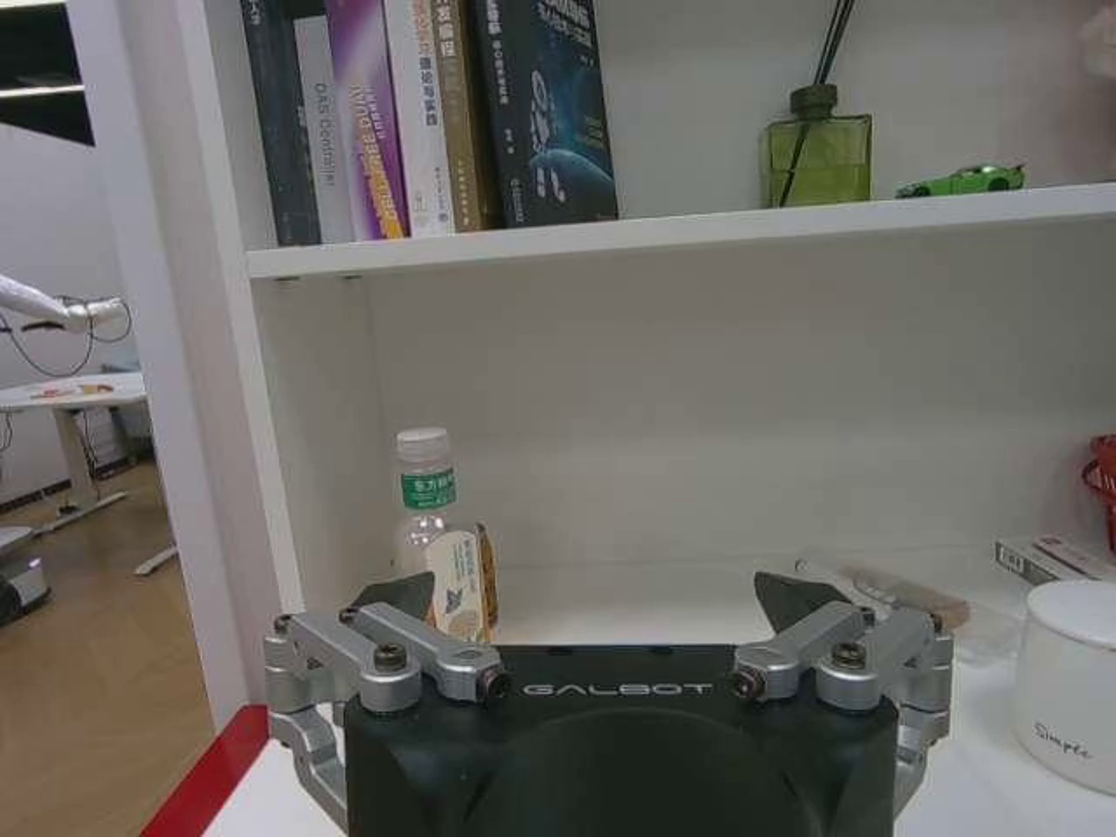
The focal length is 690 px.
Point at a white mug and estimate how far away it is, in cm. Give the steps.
Location: (1064, 707)
Opposite edges: (1064, 583), (1064, 775)
Size in the image = 775 - 583 = 192 px
True size ≈ 11.2 cm
Depth = focal length × true size / size in the image = 690 × 11.2 / 192 = 40.2 cm
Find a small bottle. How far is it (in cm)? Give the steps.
Location: (815, 152)
Opposite edges: (762, 146), (871, 143)
Size in the image = √((871 - 762)² + (146 - 143)²) = 109 px
True size ≈ 9.4 cm
Depth = focal length × true size / size in the image = 690 × 9.4 / 109 = 59.5 cm
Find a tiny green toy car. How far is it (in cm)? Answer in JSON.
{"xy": [979, 178], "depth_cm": 42.7}
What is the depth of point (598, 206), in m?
0.61
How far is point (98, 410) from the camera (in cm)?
442.0
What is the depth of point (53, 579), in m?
2.82
